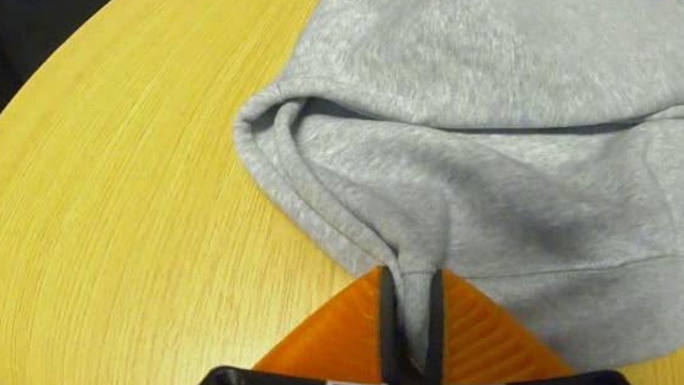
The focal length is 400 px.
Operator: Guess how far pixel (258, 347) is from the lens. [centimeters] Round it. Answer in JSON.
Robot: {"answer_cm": 15}
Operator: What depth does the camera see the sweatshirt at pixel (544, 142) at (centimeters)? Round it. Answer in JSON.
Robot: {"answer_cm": 18}
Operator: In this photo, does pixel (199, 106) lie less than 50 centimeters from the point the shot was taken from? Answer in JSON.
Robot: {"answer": true}
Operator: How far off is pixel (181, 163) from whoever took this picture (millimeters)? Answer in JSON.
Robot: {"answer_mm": 208}
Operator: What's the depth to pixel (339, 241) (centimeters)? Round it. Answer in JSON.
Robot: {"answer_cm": 16}
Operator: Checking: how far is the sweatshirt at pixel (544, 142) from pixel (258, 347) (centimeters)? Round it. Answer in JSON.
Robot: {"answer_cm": 17}
